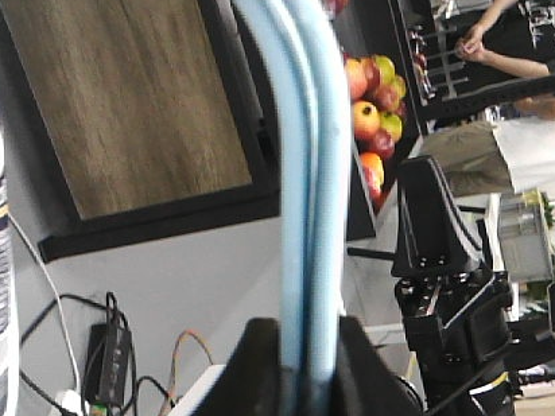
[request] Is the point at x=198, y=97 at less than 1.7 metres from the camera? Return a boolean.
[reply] true
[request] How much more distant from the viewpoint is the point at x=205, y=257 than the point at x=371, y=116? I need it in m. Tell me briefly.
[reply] It's 0.84 metres farther away.
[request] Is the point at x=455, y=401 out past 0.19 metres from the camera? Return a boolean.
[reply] true
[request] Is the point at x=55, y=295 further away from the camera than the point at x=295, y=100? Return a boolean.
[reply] true
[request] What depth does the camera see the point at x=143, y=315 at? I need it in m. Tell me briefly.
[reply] 1.71 metres or so.
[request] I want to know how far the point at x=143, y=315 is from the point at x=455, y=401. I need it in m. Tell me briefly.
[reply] That's roughly 1.37 metres.
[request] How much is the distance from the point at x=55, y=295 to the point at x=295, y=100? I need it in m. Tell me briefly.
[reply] I'd say 1.43 metres.
